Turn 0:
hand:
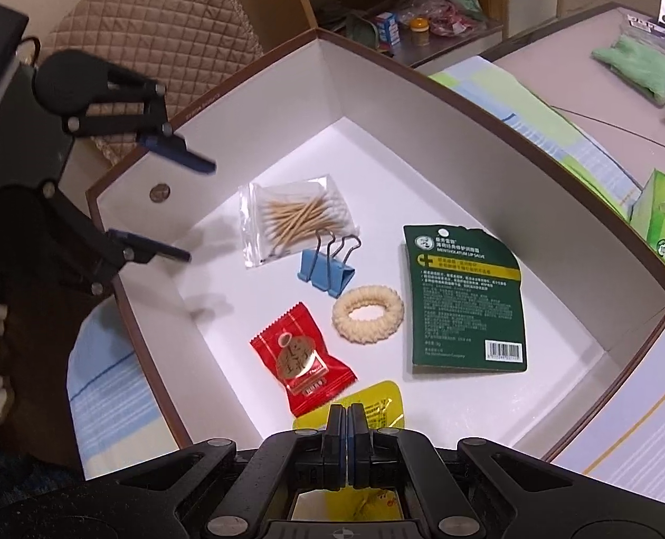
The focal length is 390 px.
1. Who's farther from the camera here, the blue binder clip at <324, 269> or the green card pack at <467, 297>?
The blue binder clip.
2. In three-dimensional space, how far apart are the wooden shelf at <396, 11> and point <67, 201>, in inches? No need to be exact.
Approximately 41 in.
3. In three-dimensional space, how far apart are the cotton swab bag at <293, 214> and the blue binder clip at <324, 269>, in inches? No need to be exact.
Approximately 2 in.
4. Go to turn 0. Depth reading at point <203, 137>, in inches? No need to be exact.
Approximately 13 in.
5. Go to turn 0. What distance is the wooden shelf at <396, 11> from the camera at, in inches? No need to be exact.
Approximately 35 in.
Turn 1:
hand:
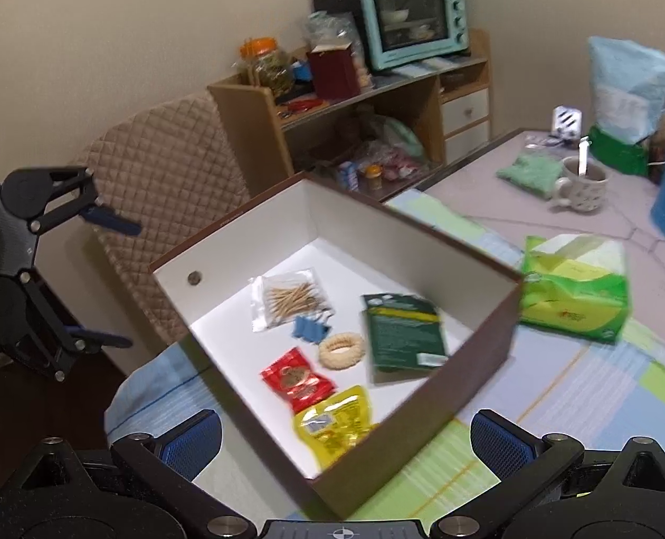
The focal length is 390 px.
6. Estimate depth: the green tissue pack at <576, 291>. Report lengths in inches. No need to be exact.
Approximately 14 in.
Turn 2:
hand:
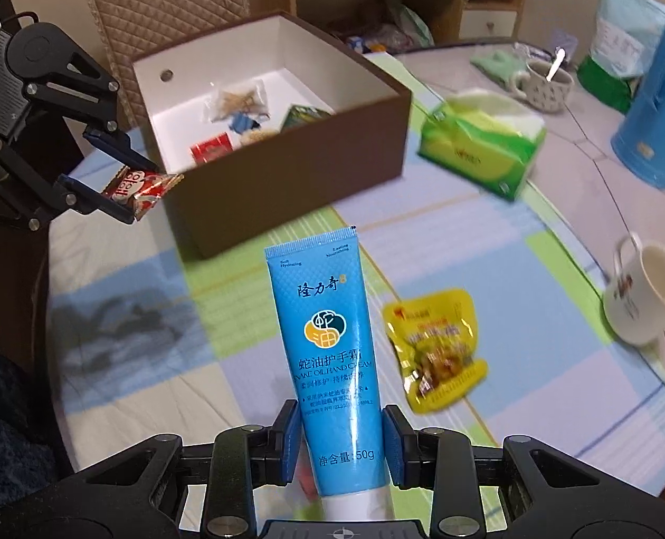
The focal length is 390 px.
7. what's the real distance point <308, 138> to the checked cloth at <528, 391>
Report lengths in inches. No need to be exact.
Approximately 12 in.
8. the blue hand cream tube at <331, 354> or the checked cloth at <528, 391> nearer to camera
The blue hand cream tube.
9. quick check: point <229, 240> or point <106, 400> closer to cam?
Point <106, 400>.
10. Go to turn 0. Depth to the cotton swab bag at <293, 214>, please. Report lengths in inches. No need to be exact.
Approximately 13 in.
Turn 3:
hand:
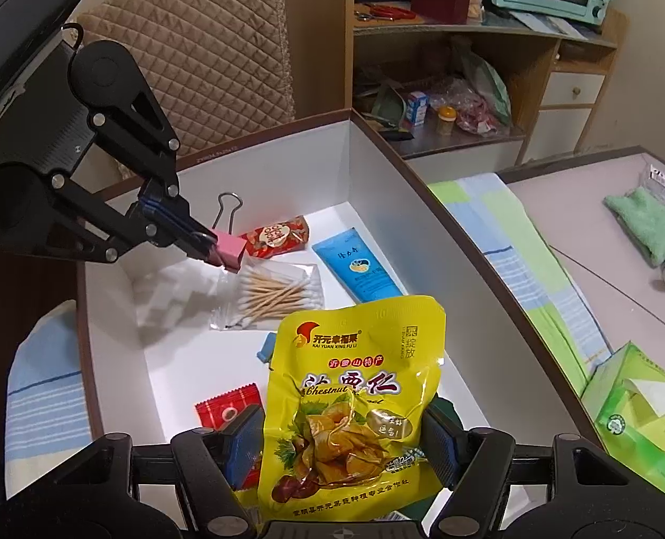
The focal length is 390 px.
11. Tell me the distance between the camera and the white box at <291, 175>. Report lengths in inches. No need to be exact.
Approximately 14 in.
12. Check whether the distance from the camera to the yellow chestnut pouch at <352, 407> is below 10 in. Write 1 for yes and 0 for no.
1
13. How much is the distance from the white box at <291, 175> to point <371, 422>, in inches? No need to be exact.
Approximately 11 in.
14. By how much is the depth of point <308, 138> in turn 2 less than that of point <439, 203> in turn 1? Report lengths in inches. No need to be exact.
11 in.
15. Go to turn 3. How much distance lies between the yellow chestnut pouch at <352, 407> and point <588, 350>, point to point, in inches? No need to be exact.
Approximately 12 in.
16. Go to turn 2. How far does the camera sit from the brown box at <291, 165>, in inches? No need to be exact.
Approximately 14 in.
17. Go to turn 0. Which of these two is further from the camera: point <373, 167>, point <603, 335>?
Point <373, 167>.
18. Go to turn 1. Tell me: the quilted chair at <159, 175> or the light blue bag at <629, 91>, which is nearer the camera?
The light blue bag.
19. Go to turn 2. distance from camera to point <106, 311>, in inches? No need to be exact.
Approximately 14 in.
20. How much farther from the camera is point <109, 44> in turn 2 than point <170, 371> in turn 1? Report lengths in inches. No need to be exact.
14 in.
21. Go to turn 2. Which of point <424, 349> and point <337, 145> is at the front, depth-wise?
Point <424, 349>.
